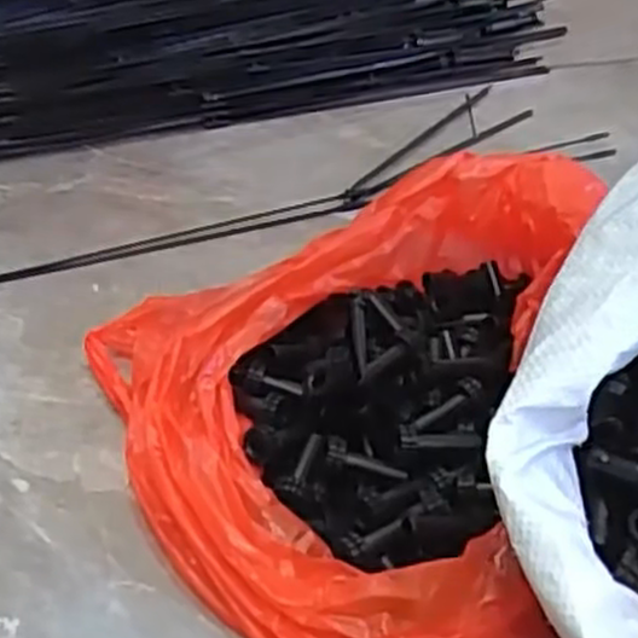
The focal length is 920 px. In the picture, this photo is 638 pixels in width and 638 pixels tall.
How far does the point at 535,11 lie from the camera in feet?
3.020

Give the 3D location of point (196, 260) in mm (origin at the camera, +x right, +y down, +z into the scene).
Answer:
(-81, -38, 599)

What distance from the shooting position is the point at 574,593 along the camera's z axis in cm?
31.8

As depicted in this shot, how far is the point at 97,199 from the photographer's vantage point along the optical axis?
0.661 m

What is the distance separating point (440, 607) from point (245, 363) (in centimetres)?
15.7

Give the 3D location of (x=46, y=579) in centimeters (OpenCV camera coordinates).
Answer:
(-12.0, 11.5, 40.0)

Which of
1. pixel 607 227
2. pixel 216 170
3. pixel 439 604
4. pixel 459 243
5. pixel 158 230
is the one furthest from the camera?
pixel 216 170

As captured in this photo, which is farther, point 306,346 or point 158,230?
point 158,230

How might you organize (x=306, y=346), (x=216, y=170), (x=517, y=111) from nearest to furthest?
(x=306, y=346)
(x=216, y=170)
(x=517, y=111)

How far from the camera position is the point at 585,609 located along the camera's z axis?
0.316m

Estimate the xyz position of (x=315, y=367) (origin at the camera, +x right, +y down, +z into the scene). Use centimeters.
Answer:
(-0.2, 2.4, 45.4)

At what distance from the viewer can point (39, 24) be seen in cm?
75.8

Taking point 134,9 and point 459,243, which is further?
point 134,9

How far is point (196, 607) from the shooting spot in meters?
0.392

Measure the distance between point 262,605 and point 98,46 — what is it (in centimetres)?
54.7

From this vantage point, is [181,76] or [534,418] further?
[181,76]

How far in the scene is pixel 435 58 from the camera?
0.842 meters

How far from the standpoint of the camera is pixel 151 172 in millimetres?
699

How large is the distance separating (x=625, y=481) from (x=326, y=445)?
0.124 metres

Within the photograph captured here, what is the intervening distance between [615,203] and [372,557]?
0.181 meters

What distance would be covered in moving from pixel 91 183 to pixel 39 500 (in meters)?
0.312

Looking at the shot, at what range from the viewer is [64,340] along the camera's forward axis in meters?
0.529

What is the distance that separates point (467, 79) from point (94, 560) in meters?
0.589
